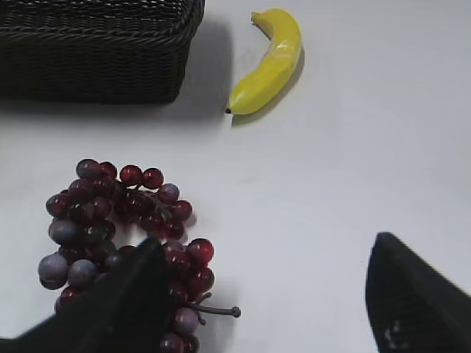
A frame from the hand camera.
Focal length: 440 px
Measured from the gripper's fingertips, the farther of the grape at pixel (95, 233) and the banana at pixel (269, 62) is the banana.
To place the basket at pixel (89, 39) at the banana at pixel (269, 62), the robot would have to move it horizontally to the right in the image.
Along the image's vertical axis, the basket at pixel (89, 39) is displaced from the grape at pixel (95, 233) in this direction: up.
